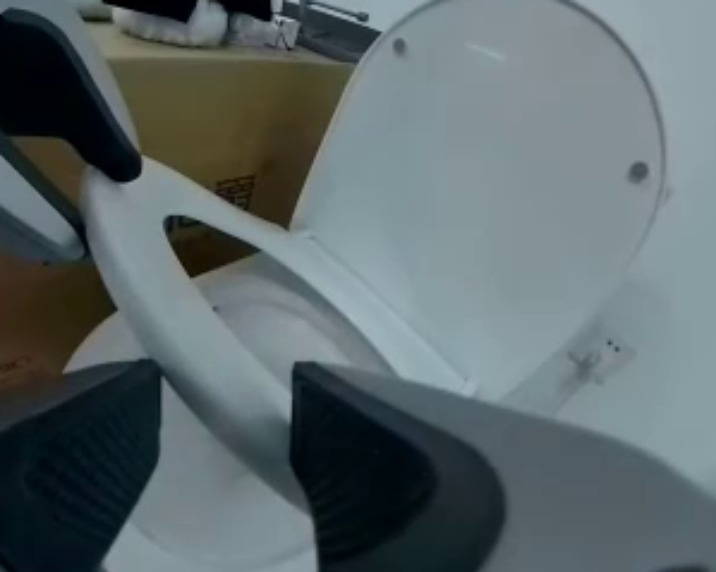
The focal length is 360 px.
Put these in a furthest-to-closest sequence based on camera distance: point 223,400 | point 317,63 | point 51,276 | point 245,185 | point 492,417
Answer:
point 245,185, point 317,63, point 51,276, point 223,400, point 492,417

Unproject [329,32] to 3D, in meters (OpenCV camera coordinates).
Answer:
(-0.027, -0.497, 0.613)

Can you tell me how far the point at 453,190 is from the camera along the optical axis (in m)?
0.402

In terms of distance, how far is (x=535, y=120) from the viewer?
33.6 centimetres

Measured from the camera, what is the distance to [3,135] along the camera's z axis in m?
0.065

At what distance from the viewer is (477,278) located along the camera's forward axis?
421 millimetres

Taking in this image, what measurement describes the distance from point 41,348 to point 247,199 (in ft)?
1.410

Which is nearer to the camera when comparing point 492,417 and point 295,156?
point 492,417

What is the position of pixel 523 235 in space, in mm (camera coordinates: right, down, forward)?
(170, -45, 381)

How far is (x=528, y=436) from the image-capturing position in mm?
73

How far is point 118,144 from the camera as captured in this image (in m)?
0.128

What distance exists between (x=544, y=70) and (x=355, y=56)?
0.353 m

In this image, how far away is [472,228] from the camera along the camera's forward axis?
1.334ft

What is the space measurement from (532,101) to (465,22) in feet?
0.351

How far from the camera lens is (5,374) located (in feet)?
1.385

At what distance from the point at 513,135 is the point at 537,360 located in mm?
234

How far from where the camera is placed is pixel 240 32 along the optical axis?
0.425 m

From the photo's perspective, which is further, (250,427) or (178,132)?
(178,132)

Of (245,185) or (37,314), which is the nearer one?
(37,314)

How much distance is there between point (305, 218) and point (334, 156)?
0.106 m

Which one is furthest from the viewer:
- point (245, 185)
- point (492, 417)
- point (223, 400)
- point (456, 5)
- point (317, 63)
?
point (245, 185)

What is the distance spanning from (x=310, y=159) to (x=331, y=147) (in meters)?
0.186

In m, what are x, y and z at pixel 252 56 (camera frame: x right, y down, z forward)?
(-0.120, -0.292, 0.386)
